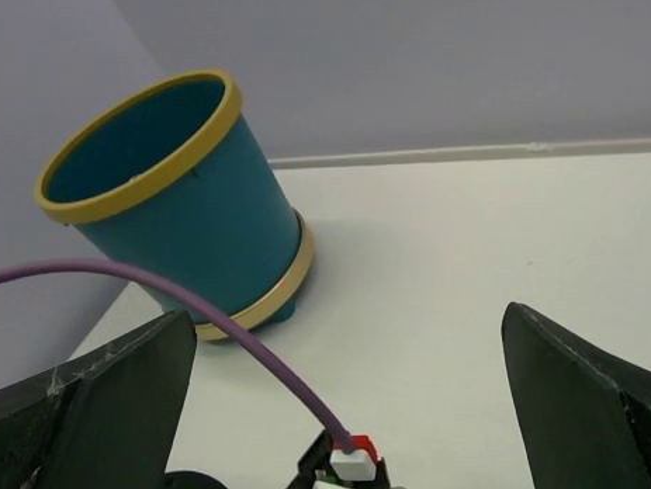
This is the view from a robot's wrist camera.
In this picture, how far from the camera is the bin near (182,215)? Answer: Estimated at 57.1 centimetres.
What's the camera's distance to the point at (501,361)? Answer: I'd say 54.0 centimetres.
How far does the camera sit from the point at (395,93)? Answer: That's 82.2 centimetres.
